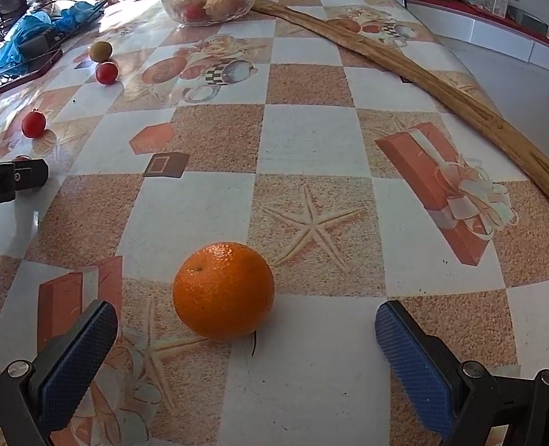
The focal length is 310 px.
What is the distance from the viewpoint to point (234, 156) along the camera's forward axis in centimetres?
17.1

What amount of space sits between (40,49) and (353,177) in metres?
0.49

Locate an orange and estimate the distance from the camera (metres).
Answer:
[223,290], 0.095 metres

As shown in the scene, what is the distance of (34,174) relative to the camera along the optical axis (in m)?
0.15

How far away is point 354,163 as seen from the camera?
0.542ft

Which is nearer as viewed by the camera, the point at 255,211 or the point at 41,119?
the point at 255,211

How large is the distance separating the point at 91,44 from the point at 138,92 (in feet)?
0.73

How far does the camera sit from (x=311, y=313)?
0.12 metres

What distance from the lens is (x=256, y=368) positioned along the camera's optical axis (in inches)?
4.21

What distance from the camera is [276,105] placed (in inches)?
7.85

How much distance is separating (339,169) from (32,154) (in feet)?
0.74

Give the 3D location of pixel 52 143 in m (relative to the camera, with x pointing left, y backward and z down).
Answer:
(0.171, -0.192, -0.061)

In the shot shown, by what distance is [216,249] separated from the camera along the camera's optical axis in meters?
0.10

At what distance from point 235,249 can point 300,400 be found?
2.35 inches

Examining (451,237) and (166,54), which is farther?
(166,54)

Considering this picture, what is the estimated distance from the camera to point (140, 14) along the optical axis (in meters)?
0.39

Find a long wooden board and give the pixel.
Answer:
[441,88]

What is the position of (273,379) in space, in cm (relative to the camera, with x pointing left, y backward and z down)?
(-0.1, -10.4, 5.7)

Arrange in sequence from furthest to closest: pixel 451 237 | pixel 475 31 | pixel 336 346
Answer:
pixel 475 31
pixel 451 237
pixel 336 346
